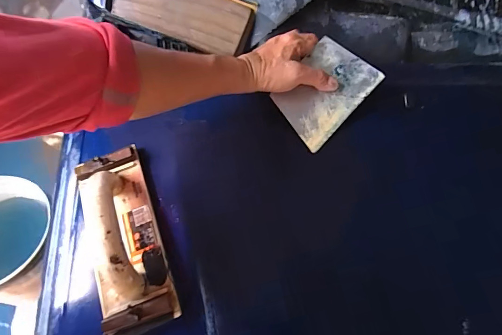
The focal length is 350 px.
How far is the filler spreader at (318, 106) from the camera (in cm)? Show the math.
Edges: (368, 63), (299, 138)
True size ≈ 14.2 cm
Apparent size = sqrt((368 - 299)^2 + (138 - 63)^2) = 102 px
Depth = focal length * true size / apparent size = 350 * 14.2 / 102 = 48.7 cm
